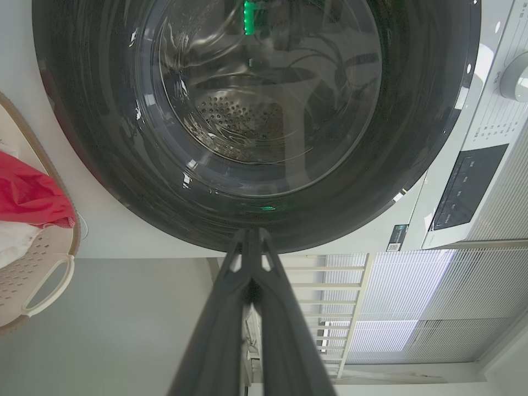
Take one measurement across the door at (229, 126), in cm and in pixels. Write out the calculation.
True size: about 48.6 cm
Endpoints: (61, 126), (450, 126)
Size in the image = 450 - 61 = 389 px
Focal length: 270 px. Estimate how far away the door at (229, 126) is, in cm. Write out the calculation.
Depth = focal length * true size / size in the image = 270 * 48.6 / 389 = 33.7 cm
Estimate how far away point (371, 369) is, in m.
2.445
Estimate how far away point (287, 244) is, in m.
0.423
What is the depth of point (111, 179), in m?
0.379
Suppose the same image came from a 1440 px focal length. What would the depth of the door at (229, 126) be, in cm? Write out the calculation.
Depth = focal length * true size / size in the image = 1440 * 48.6 / 389 = 179.9 cm
